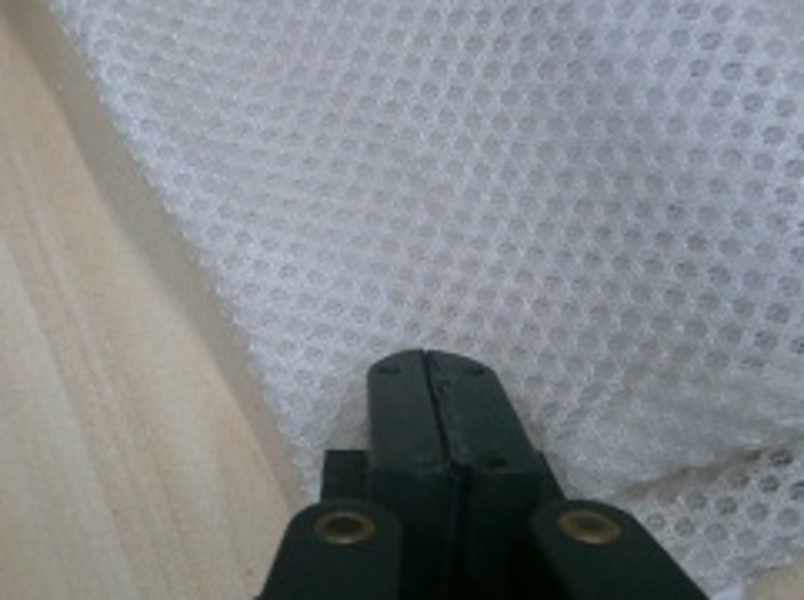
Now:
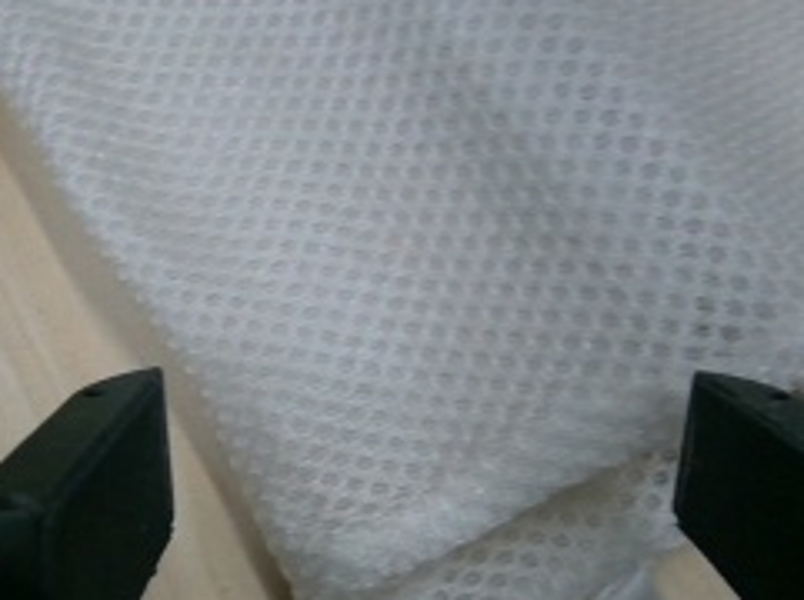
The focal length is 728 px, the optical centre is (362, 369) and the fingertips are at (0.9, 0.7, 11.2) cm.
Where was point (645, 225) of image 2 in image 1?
[761, 196]
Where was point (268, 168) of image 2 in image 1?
[337, 104]
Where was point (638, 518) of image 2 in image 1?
[739, 528]
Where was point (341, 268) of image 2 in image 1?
[413, 222]
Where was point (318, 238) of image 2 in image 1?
[388, 186]
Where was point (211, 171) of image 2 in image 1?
[273, 102]
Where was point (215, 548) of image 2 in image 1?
[245, 524]
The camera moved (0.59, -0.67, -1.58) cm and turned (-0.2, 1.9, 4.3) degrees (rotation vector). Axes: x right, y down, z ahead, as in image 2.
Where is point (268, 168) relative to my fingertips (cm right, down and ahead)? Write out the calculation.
Match in image 1: (337, 104)
Lens distortion: small
Corrected for the turn = (337, 104) rotated by (0.2, -1.9, -4.3) degrees = (293, 104)
Disparity in y = 104 − 168 = -64 px
Pixels from centre = 104 − 369 = -265 px
Depth = (focal length × move down − pixels from centre × move ahead) ÷ disparity = (728 × (-0.67) − (-265) × (-1.58)) ÷ (-64) = (-487.76 − 418.7) ÷ (-64) = -906.46 ÷ (-64) = 14.2 cm
Right of the camera = (x − centre x) × depth ÷ focal length = (268 − 362) × 14.2 ÷ 728 = -1.8 cm
Down from the camera = (y − centre y) × depth ÷ focal length = (168 − 369) × 14.2 ÷ 728 = -3.9 cm
From the fingertips = (right, down, depth) − fingertips = (-1.8, -3.9, 14.2) − (0.9, 0.7, 11.2) = (-2.7, -4.6, 3.0) cm
Would the fingertips close on that exact spot? no
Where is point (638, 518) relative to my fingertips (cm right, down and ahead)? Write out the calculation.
Match in image 1: (739, 528)
Lens distortion: small
Corrected for the turn = (739, 528) rotated by (0.2, -1.9, -4.3) degrees = (719, 495)
Disparity in x = 719 − 638 = 81 px
Pixels from centre = 719 − 362 = 357 px
Depth = (focal length × move right − pixels from centre × move ahead) ÷ disparity = (728 × 0.59 − 357 × (-1.58)) ÷ 81 = (429.52 − (-564.06)) ÷ 81 = 993.58 ÷ 81 = 12.3 cm
Right of the camera = (x − centre x) × depth ÷ focal length = (638 − 362) × 12.3 ÷ 728 = 4.7 cm
Down from the camera = (y − centre y) × depth ÷ focal length = (518 − 369) × 12.3 ÷ 728 = 2.5 cm
From the fingertips = (right, down, depth) − fingertips = (4.7, 2.5, 12.3) − (0.9, 0.7, 11.2) = (3.8, 1.8, 1.1) cm
Would the fingertips close on that exact spot? no
